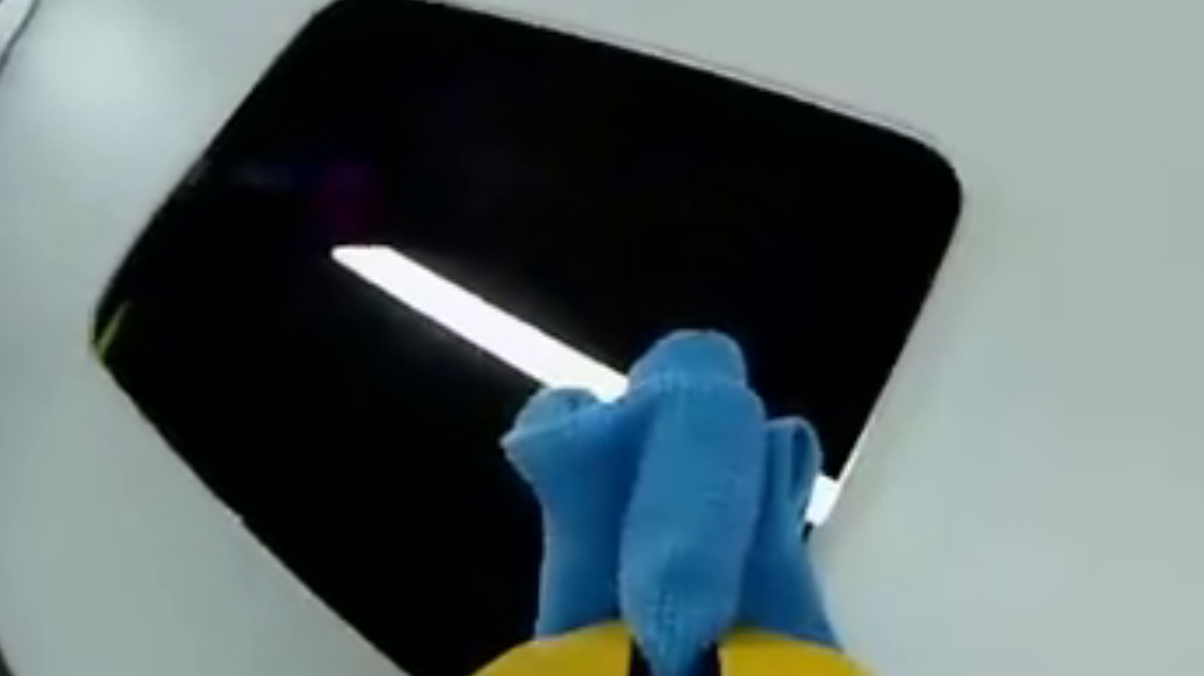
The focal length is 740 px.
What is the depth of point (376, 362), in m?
0.168
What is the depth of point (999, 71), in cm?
17.0
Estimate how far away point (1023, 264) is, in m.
0.147
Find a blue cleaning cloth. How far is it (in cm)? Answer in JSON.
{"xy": [670, 485], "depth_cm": 10.8}
